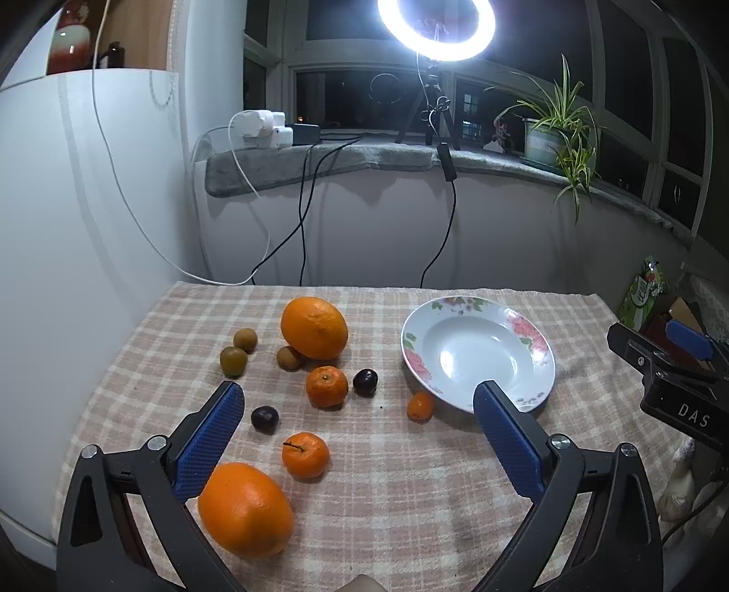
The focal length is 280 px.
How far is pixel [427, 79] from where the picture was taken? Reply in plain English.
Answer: Pixel [427, 79] is at a depth of 0.434 m.
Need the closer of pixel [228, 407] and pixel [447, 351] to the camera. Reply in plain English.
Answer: Pixel [228, 407] and pixel [447, 351] differ in depth, and the closer of them is pixel [228, 407].
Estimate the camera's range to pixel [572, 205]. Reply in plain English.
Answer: Along the camera's viewing axis, pixel [572, 205] is 0.461 m out.
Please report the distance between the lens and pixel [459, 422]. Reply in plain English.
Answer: The image puts pixel [459, 422] at a depth of 0.236 m.
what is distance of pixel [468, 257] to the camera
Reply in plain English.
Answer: The distance from the camera to pixel [468, 257] comes out to 0.553 m.
